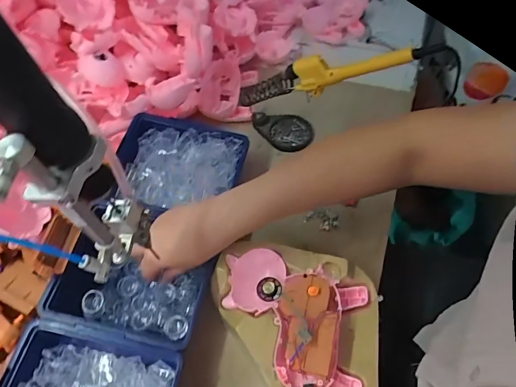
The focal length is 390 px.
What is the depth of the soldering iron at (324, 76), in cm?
49.0
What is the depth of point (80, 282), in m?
0.46
